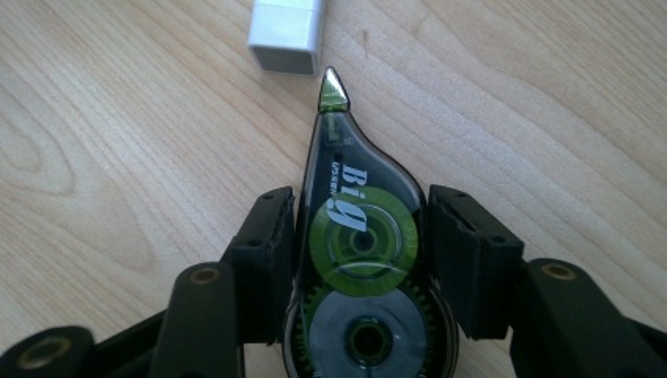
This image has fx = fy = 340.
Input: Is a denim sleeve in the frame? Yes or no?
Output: No.
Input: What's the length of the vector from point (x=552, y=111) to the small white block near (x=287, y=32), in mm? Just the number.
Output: 90
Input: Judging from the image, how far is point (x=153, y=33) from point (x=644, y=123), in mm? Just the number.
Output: 167
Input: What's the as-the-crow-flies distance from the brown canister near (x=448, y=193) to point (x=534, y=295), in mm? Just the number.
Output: Not in frame.
